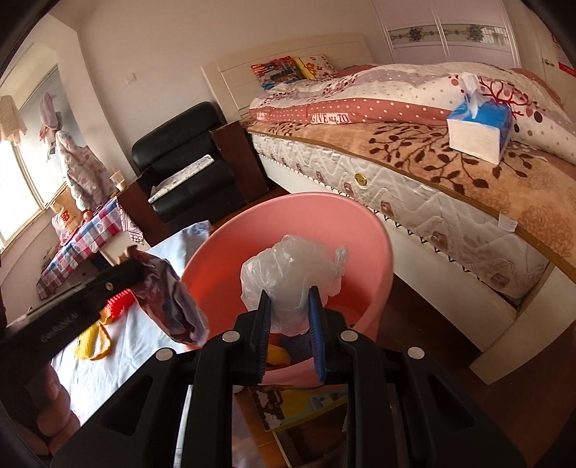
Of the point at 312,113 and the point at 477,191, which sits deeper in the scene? The point at 312,113.
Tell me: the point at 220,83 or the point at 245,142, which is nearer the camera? The point at 245,142.
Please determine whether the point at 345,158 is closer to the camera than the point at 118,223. Yep.
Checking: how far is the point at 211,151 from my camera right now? ~1590 mm.
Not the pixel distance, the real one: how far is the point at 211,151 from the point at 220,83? ~639 mm.
